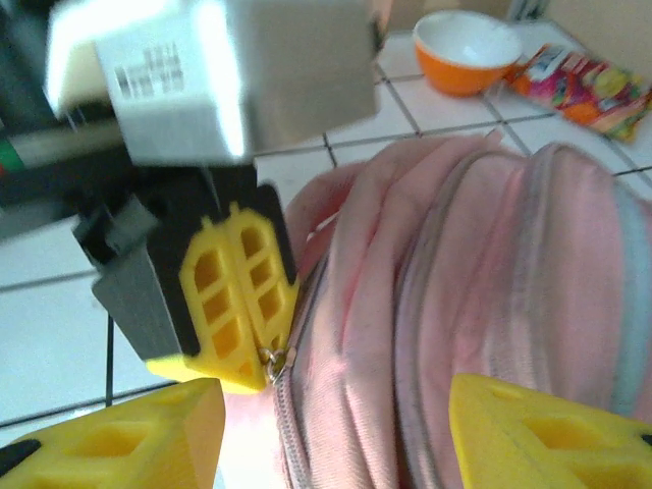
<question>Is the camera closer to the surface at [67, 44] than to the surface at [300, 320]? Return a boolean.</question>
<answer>True</answer>
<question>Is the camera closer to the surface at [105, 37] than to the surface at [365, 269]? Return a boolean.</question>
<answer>True</answer>
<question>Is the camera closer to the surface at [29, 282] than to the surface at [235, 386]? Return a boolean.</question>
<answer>False</answer>
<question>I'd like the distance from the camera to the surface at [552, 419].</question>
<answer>~2.7 inches.</answer>
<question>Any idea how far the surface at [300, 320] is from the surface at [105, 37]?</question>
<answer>~4.2 inches.</answer>
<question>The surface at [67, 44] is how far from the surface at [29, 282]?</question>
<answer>~11.1 inches.</answer>
